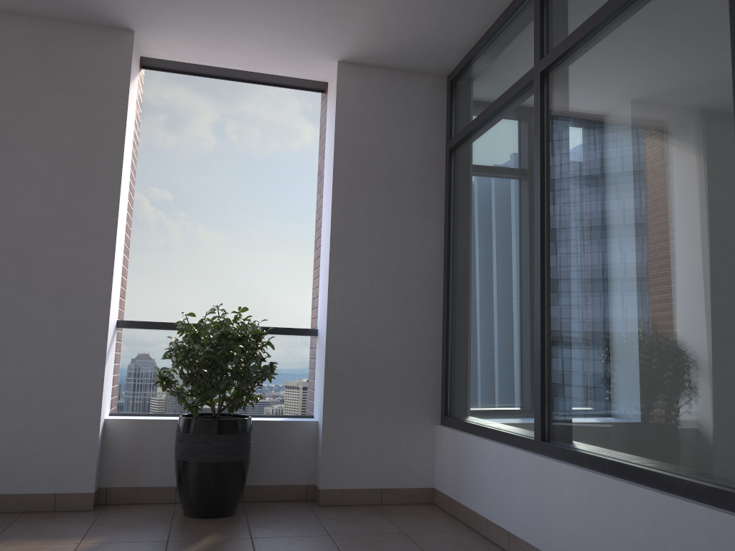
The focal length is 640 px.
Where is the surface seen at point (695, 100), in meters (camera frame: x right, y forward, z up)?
(1.10, 2.15, 0.59)

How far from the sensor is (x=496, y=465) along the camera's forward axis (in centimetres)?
327

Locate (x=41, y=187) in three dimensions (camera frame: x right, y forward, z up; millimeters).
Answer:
(-1924, 3754, 519)

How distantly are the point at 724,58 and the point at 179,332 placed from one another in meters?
3.09

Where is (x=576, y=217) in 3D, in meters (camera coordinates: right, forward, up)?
(0.92, 2.81, 0.25)

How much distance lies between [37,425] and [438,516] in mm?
2364

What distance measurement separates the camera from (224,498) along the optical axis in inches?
139

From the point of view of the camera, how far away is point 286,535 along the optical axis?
3253 millimetres

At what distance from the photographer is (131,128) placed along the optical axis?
416 cm

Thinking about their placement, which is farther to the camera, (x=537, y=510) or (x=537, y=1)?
(x=537, y=1)

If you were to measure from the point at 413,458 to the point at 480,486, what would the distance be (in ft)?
2.42

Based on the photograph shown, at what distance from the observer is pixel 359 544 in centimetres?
314

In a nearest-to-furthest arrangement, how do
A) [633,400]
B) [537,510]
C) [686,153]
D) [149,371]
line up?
[686,153] < [633,400] < [537,510] < [149,371]

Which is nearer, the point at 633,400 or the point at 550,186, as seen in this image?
the point at 633,400

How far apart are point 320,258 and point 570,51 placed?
7.18ft

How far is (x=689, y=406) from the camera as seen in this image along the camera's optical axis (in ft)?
6.82

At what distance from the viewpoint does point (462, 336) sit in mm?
3977

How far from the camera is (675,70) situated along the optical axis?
225 centimetres

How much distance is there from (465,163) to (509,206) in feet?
2.49

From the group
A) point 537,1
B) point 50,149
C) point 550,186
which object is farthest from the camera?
point 50,149

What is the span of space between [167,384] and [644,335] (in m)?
2.54

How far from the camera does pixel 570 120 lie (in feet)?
9.54
